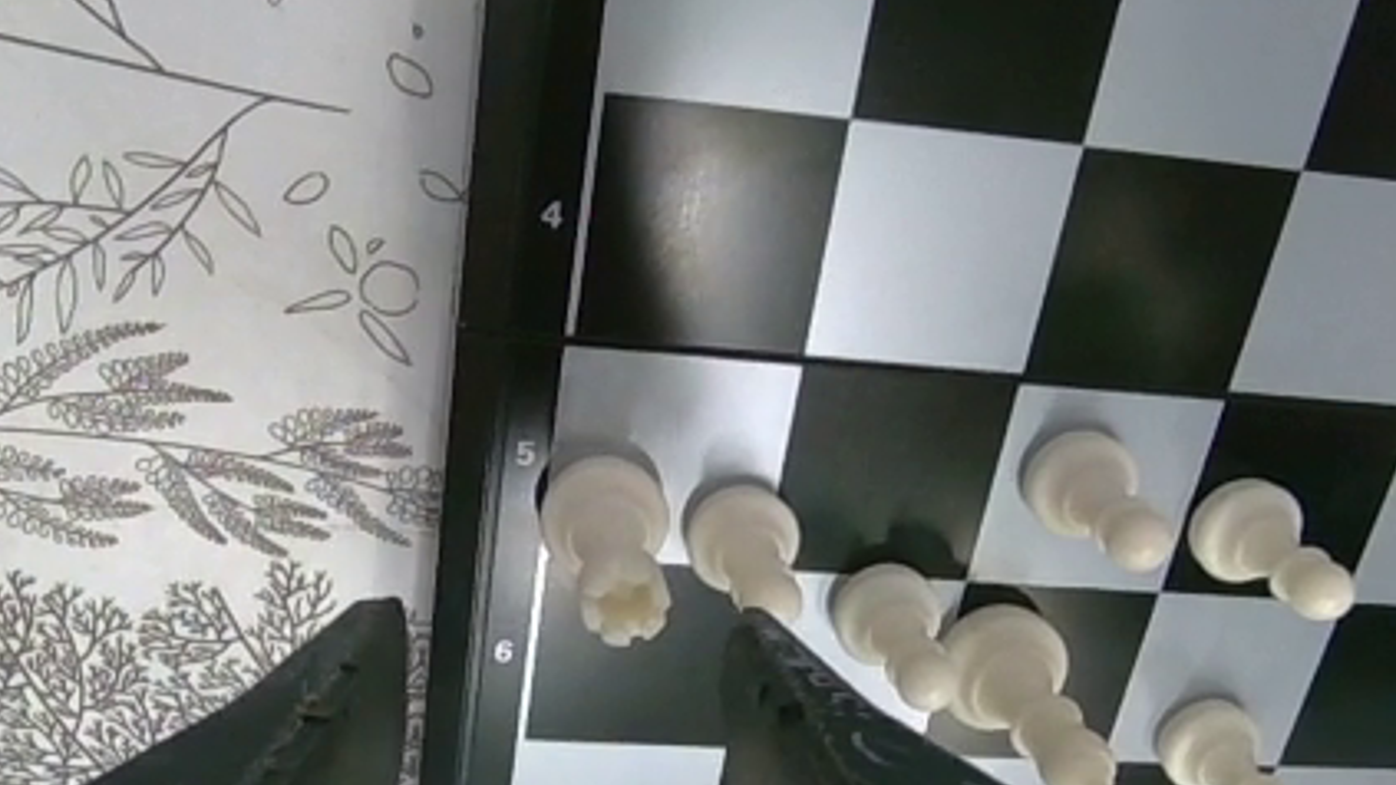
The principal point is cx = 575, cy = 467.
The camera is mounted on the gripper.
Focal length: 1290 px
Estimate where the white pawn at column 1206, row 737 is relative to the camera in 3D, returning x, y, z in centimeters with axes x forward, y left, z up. (20.2, -9.9, -4.3)
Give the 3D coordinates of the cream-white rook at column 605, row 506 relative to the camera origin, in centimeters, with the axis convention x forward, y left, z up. (17.7, -0.4, -0.5)
